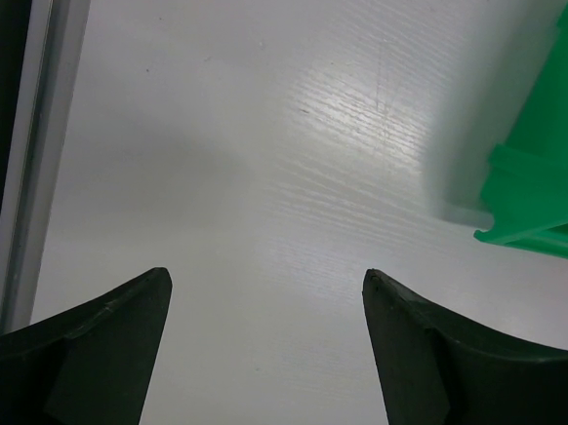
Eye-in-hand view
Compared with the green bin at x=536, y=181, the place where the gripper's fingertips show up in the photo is lower.
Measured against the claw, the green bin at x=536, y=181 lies right.
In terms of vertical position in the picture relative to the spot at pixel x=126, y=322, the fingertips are further up.
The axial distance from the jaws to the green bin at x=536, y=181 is 8.5 cm.
